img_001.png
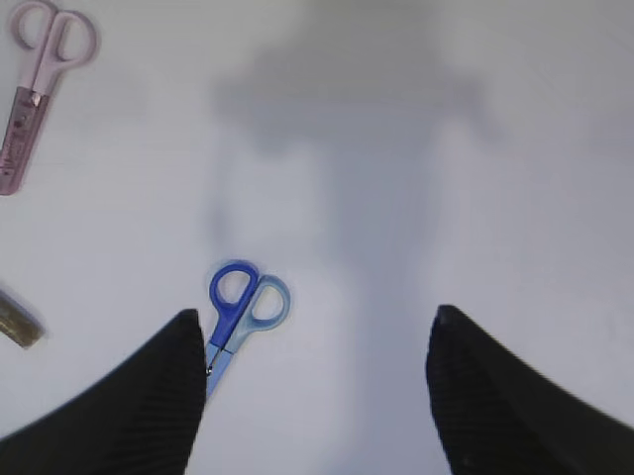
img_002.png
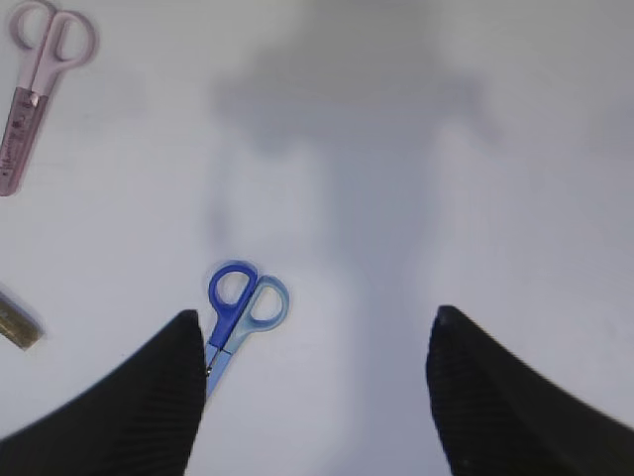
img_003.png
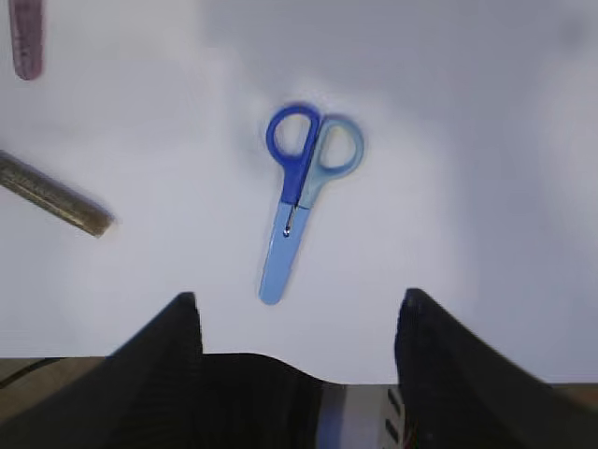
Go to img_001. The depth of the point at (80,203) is 0.32 metres.
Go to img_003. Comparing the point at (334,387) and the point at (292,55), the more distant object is the point at (334,387).
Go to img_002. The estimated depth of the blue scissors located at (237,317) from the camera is 0.32 metres.
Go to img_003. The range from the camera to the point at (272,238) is 0.27 metres.
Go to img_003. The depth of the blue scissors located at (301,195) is 0.26 metres.
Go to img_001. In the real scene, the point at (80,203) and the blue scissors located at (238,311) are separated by 0.12 metres, point to point.
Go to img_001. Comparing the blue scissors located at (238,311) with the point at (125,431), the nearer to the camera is the point at (125,431).
